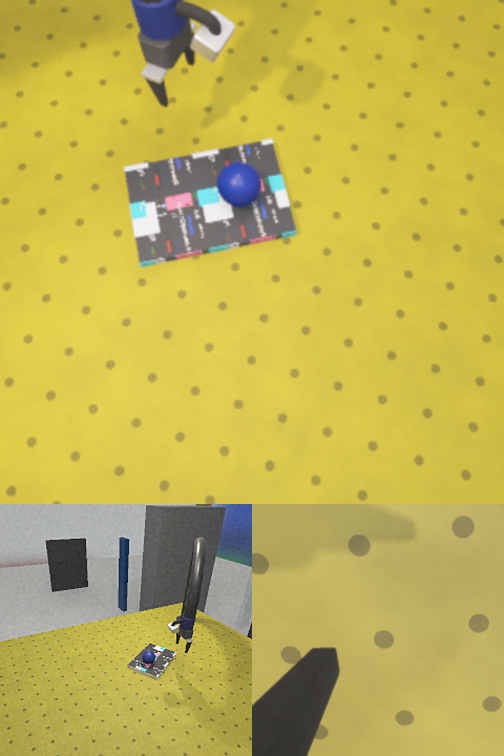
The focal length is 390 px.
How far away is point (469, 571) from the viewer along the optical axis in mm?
200

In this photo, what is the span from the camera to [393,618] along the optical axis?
0.218 m

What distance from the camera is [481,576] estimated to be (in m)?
0.201

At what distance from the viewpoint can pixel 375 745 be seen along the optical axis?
0.256m

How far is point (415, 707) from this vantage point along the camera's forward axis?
240 mm

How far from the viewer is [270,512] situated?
205mm

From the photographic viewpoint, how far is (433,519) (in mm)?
193

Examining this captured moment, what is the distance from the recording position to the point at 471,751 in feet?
0.812

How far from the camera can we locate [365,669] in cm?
23.4
